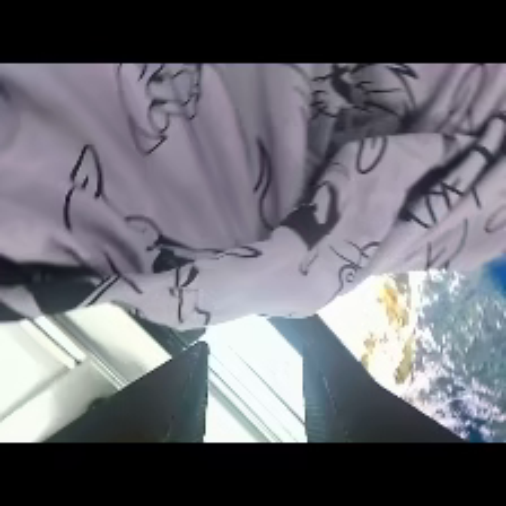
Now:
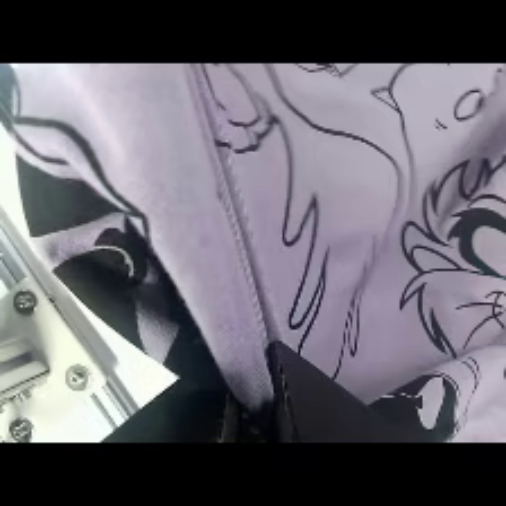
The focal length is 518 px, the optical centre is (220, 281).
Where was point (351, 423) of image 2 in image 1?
on the gripper
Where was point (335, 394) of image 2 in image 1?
on the gripper
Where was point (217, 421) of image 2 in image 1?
on the gripper
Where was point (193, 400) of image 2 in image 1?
on the gripper
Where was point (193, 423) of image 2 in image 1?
on the gripper
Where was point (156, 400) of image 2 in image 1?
on the gripper
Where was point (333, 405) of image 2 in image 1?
on the gripper
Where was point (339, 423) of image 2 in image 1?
on the gripper
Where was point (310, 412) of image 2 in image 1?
on the gripper
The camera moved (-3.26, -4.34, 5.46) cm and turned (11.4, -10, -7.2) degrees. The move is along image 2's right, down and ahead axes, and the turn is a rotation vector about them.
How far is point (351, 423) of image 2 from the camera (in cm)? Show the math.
In image 1: it moves with the camera, so can't triangulate
Estimated depth ≈ 10.8 cm
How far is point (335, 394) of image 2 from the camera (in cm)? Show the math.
In image 1: it moves with the camera, so can't triangulate
Estimated depth ≈ 12.5 cm
